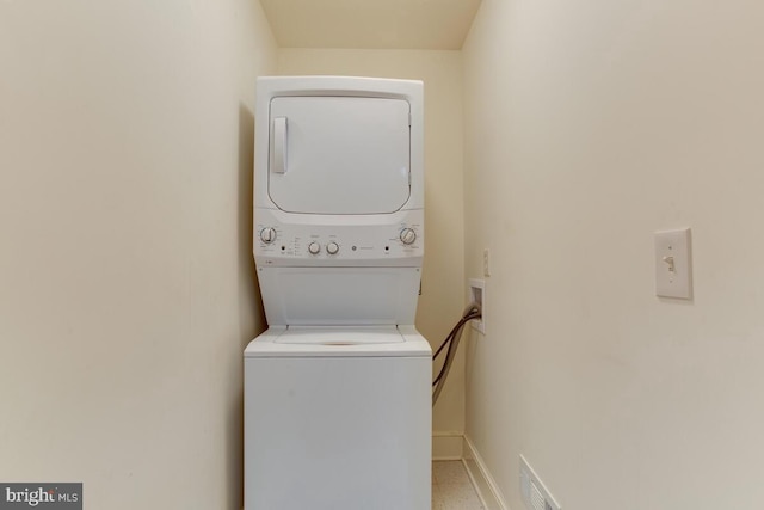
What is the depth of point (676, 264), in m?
0.697
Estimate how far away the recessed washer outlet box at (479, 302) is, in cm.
194.6
